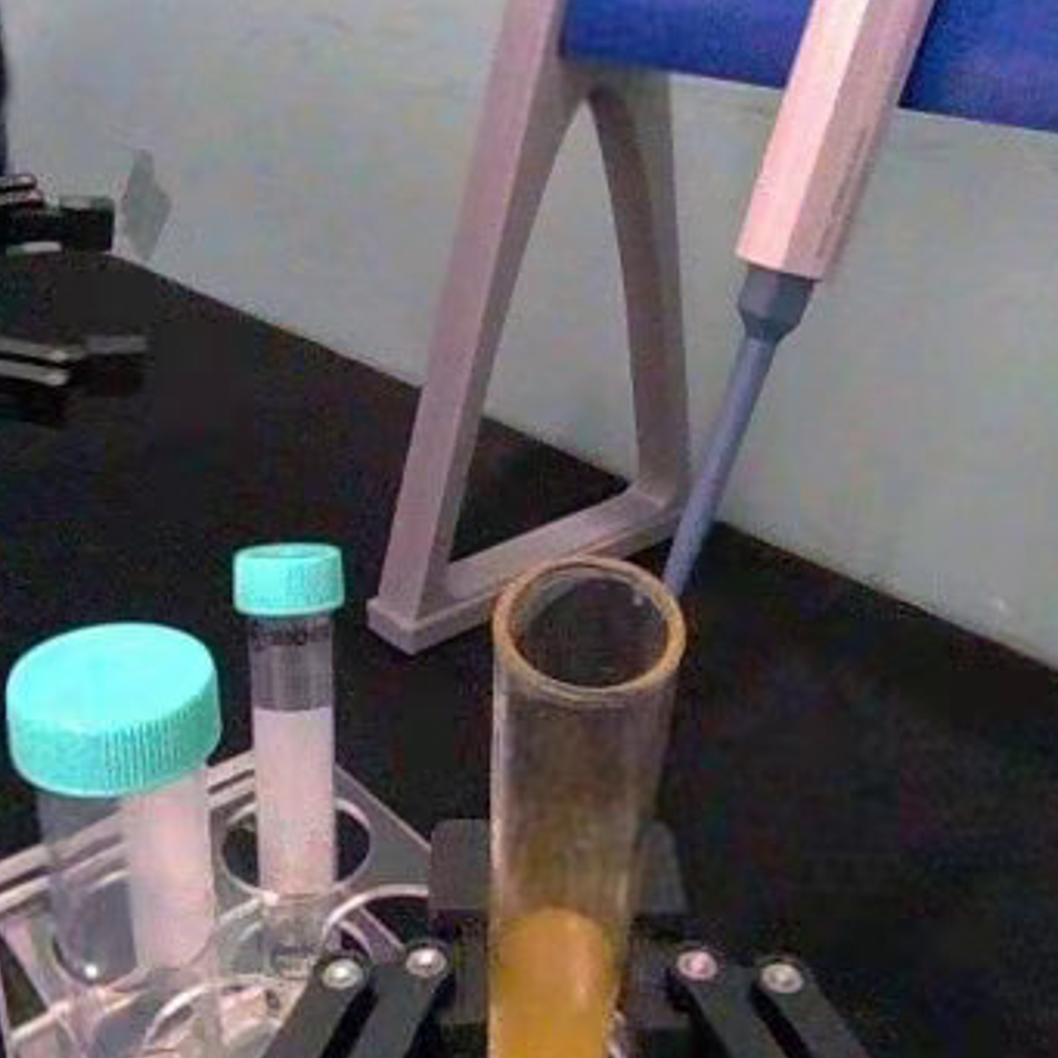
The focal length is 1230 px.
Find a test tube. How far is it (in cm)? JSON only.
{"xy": [286, 581], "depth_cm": 23.8}
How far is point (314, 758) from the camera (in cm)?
24.4
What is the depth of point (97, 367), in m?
0.371
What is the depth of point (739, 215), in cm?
49.2
